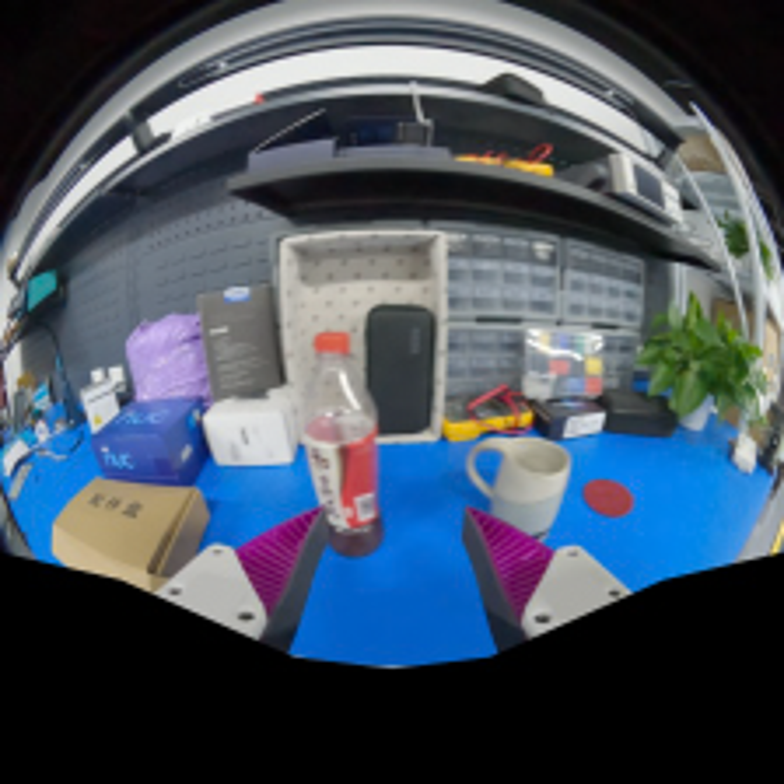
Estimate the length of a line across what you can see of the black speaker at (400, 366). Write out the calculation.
Actual size ≈ 20.8 cm
Opposite edges: (400, 306), (400, 432)
Apparent size = 432 - 306 = 126 px
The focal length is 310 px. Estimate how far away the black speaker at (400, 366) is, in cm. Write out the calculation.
Distance = focal length · actual size / apparent size = 310 · 20.8 / 126 = 51.2 cm
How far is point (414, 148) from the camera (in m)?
0.394
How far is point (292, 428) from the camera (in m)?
0.478
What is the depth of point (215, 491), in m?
0.385
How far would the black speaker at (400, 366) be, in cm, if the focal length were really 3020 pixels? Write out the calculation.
Distance = focal length · actual size / apparent size = 3020 · 20.8 / 126 = 498.5 cm
